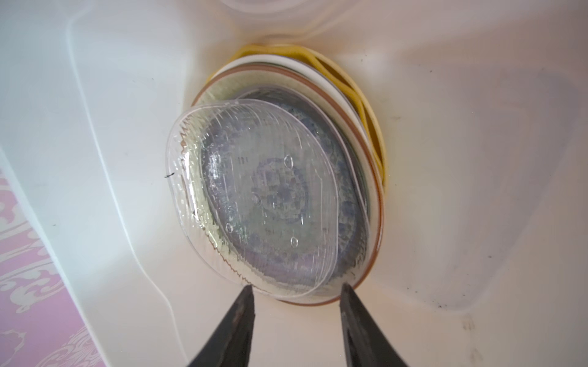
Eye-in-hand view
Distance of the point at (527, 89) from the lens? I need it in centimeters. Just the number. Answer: 11.8
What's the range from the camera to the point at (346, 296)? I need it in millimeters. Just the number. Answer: 82
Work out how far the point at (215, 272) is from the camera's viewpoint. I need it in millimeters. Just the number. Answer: 215
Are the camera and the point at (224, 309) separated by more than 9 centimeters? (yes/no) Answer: Yes
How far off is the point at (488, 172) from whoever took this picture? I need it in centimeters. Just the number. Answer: 13.6
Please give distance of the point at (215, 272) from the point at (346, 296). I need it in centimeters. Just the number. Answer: 17.5
